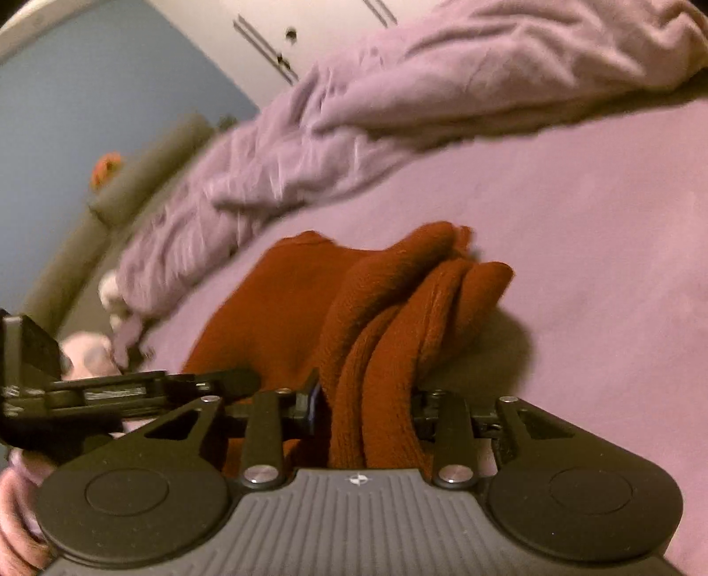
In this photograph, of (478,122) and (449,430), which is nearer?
(449,430)

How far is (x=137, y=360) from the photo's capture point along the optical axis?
85.7 cm

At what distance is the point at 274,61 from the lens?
71.11 inches

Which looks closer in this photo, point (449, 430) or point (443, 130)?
point (449, 430)

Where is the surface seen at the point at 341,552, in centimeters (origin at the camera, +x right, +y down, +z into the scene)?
(-0.3, 3.8, 3.8)

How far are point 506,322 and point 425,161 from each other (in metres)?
0.298

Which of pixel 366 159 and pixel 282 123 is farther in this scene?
pixel 282 123

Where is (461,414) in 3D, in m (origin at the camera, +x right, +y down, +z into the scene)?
(0.028, 0.031, 0.081)

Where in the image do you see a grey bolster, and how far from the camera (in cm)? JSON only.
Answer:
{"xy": [133, 177], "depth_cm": 124.0}

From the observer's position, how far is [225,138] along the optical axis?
101.5cm

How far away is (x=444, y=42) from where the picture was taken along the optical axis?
345mm

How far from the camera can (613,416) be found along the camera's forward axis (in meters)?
0.123

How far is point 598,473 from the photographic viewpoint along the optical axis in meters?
0.046

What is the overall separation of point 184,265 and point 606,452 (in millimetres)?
882

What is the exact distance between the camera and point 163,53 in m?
1.541

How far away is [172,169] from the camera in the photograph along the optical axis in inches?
56.06

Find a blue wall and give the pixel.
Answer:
(89, 89)

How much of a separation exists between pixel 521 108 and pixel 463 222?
0.179 m

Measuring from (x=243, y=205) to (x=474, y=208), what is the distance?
22.37 inches
